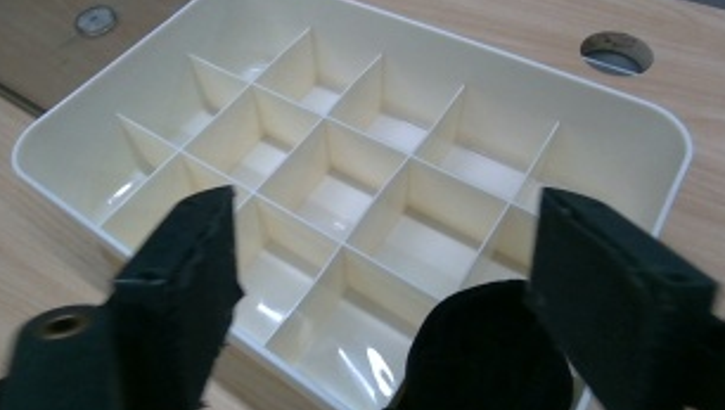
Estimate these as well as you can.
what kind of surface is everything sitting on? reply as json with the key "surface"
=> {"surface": "light wood-grain tabletop"}
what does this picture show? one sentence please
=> an empty off-white plastic tray split into square compartments sits on a wooden surface, with dark gripper fingers in the foreground.
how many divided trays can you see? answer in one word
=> one
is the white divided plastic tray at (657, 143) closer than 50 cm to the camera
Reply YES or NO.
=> YES.
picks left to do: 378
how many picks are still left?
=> there are 378 picks left to do.
